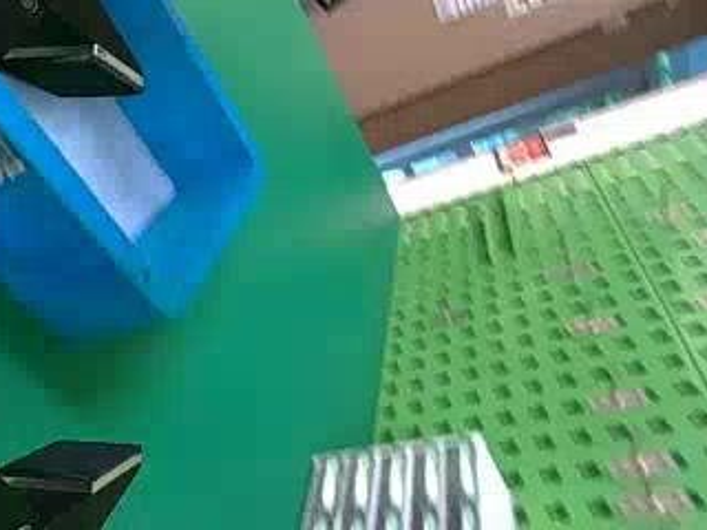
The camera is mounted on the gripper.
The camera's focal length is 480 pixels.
Pixel (637,36) has a depth from the camera of 94.8 inches.
In this image, pixel (551,80) is behind pixel (303,261) by roughly 71.7 inches.
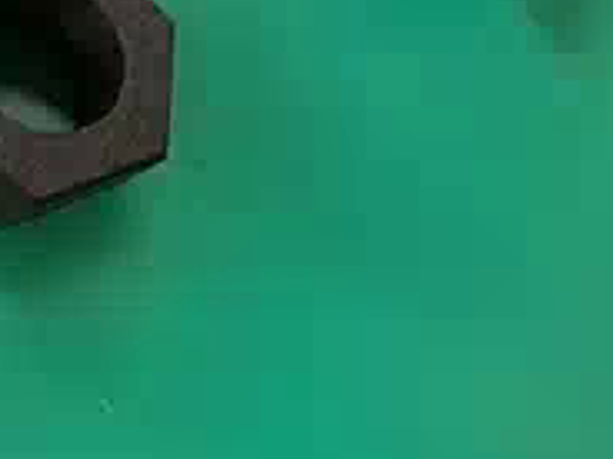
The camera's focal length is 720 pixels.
Pixel (158,354) has a depth from the camera of 11.5 inches.
